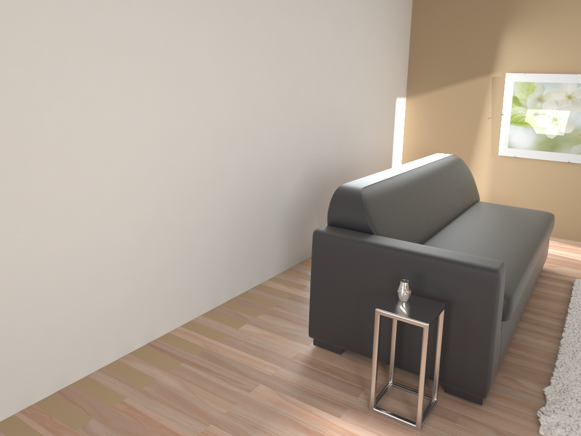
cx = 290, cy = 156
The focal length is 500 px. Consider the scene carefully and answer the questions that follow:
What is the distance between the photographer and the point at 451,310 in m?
2.21

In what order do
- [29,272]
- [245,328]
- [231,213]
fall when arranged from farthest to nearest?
1. [231,213]
2. [245,328]
3. [29,272]

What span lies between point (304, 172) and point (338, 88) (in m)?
0.82

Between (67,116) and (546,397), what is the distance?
247 centimetres

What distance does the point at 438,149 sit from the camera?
5.37 metres

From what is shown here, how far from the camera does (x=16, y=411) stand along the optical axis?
6.81 ft

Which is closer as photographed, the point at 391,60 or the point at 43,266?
the point at 43,266

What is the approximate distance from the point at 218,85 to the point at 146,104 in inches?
21.2

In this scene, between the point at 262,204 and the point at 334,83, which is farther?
the point at 334,83

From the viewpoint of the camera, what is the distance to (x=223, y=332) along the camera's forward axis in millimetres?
2793

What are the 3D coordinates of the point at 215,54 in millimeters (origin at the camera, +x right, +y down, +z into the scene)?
(-430, -583, 2855)

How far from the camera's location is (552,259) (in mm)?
4215

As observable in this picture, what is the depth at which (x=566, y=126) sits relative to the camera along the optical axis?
4664 mm

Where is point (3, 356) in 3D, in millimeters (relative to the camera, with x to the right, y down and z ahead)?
(-1152, 801, 2002)

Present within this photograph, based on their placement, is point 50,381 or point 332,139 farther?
point 332,139

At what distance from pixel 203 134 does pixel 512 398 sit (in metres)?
2.03

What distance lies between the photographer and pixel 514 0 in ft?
15.8

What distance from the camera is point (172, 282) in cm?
277

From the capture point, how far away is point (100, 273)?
236cm

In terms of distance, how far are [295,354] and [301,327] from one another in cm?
30

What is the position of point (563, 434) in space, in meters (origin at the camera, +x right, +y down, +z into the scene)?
(1.11, 1.13, 2.02)

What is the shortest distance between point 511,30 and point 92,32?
409 cm

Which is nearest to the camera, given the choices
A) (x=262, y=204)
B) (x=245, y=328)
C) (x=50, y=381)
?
(x=50, y=381)
